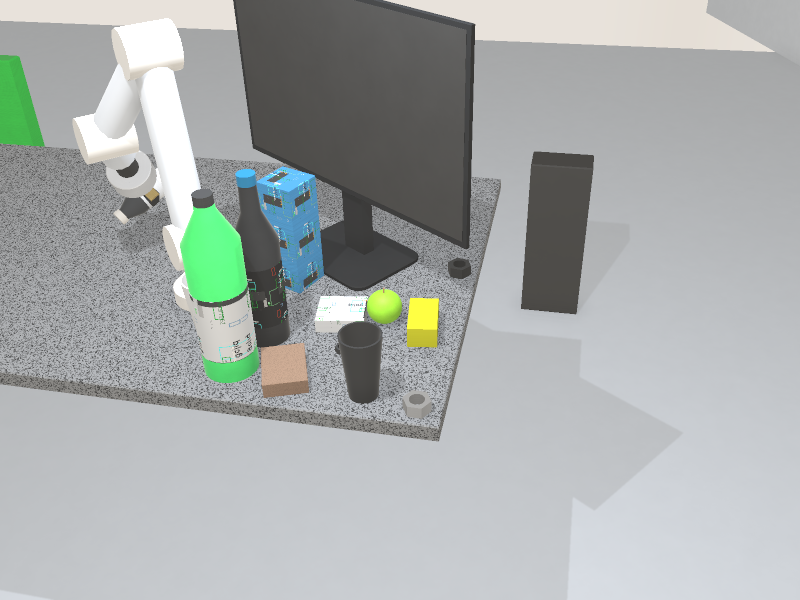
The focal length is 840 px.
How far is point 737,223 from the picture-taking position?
3.50 metres

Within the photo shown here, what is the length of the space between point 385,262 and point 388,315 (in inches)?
7.98

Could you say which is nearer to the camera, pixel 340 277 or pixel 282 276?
pixel 282 276

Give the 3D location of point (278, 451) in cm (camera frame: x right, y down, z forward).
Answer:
(-35.8, 44.6, 246.2)

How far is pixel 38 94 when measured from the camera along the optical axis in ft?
16.31

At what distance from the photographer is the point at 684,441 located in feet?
8.05

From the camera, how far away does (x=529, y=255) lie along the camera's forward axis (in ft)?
9.49

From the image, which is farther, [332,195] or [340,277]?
[332,195]

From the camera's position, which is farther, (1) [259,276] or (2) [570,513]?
(2) [570,513]

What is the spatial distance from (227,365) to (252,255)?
17.6cm

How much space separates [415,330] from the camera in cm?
136.5

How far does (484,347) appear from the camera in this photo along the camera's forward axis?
2849 millimetres

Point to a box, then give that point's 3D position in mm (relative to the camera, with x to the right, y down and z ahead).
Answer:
(294,224), at (-182, -131, 1447)

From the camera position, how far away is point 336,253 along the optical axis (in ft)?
5.31

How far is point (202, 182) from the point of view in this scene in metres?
1.91

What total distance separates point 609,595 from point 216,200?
4.330 feet

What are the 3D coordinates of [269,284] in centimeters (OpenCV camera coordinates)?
(-20.7, -2.5, 132.9)

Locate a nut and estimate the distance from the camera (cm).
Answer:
(459,268), 154.4 cm

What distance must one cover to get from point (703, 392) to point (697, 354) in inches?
7.70
